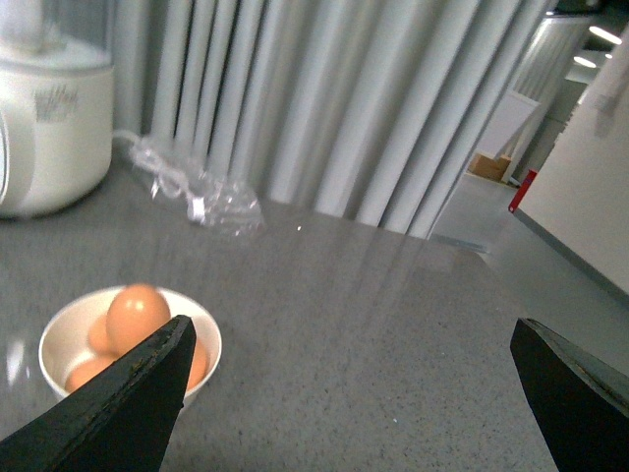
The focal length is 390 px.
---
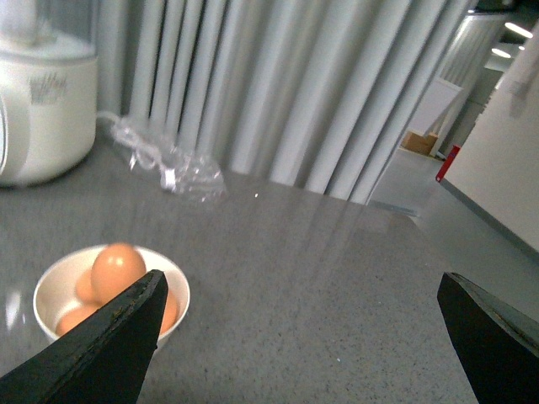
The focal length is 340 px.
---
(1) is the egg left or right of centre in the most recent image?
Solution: Left
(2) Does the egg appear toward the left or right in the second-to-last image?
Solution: Left
